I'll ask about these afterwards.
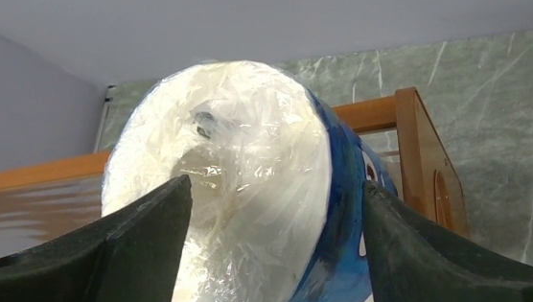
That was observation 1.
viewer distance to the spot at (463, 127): 50 cm.
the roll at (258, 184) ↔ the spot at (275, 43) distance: 49 cm.
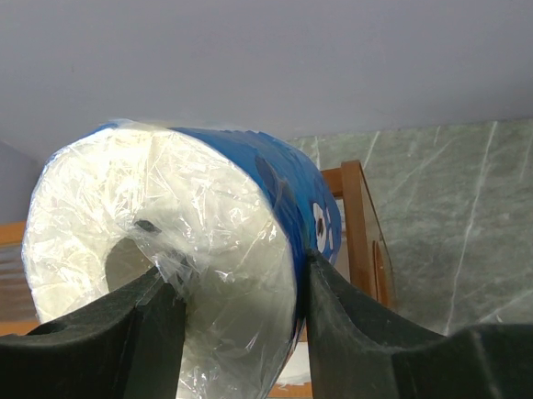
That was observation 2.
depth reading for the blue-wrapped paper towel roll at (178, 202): 12 cm.
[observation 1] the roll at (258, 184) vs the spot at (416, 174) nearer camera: The roll at (258, 184).
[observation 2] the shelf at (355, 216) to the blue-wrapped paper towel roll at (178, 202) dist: 13 cm.
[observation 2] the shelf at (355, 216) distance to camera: 23 cm.
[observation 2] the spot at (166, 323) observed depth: 10 cm.
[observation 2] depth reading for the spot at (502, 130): 52 cm.
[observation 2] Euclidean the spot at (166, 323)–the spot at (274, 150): 8 cm.
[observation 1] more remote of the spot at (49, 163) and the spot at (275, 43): The spot at (275, 43).
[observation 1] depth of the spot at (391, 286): 10 cm.
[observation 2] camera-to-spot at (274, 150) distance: 16 cm.
